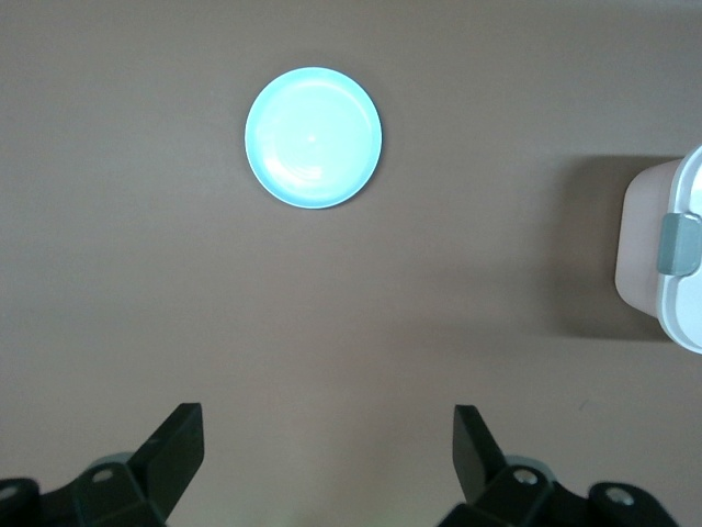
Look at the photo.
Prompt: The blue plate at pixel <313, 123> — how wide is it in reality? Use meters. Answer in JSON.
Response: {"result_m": 0.19}

